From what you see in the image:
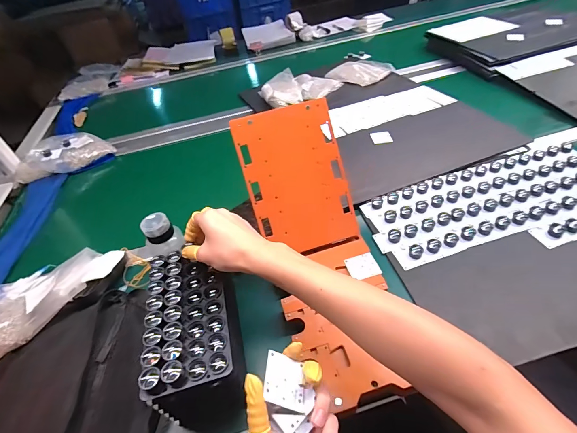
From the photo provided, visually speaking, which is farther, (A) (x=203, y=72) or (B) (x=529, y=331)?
(A) (x=203, y=72)

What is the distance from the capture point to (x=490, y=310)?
0.460 m

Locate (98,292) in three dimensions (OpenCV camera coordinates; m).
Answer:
(-0.319, 0.127, 0.523)

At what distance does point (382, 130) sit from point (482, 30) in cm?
60.4

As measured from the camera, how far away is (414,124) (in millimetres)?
780

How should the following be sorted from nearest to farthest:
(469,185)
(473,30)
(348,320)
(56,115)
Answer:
1. (348,320)
2. (469,185)
3. (473,30)
4. (56,115)

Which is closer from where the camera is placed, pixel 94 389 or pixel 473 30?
pixel 94 389

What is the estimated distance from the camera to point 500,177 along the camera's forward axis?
0.622 meters

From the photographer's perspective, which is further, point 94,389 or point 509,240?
point 509,240

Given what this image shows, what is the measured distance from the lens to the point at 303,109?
0.500 meters

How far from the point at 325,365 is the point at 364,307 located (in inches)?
6.09

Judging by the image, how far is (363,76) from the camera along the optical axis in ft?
3.284

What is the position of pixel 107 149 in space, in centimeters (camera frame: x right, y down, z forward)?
(-51.4, -18.9, 88.9)

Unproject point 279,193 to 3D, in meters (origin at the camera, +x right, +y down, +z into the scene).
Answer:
(-0.014, -0.038, 0.504)

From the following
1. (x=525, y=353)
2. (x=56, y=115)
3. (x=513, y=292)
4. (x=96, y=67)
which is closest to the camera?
(x=525, y=353)

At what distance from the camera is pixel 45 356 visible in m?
0.443

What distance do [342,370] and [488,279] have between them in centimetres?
28.6

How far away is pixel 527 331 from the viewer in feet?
1.400

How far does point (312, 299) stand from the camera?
0.319 m

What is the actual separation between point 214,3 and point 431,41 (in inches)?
67.71

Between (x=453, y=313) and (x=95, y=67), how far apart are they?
159.0cm

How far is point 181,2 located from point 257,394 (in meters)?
2.651

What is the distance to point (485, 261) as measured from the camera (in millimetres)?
515
